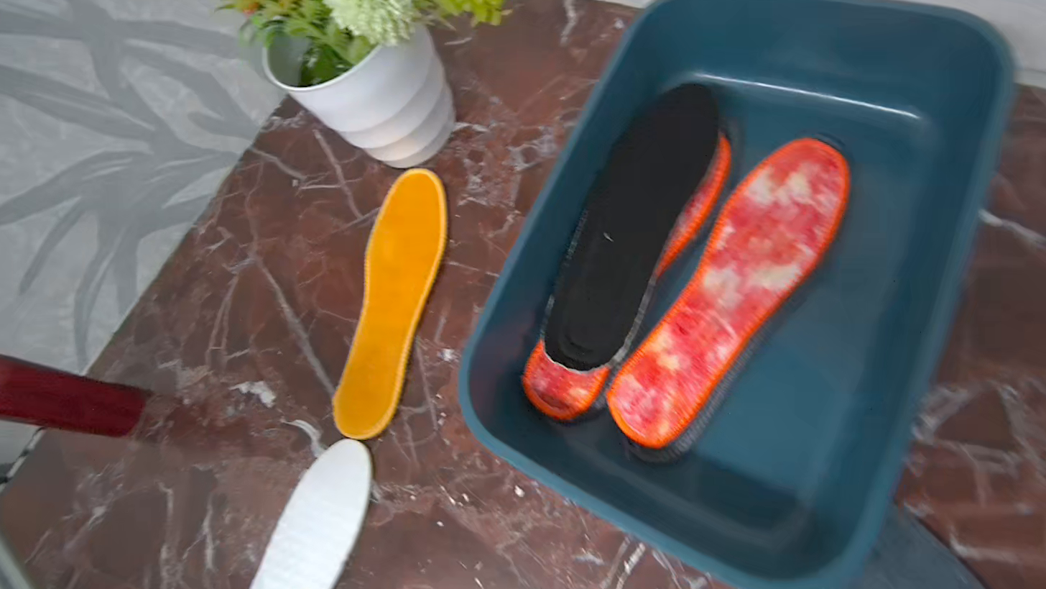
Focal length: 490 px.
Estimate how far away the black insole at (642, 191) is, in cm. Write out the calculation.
Real size ≈ 23.2 cm
Edge pixels: (563, 365), (692, 84)
Size in the image = √((692 − 563)² + (365 − 84)²) = 309 px
Depth = focal length × real size ÷ size in the image = 490 × 23.2 ÷ 309 = 36.8 cm
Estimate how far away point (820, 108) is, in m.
0.374
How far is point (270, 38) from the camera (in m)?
0.388
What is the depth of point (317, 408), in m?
0.414
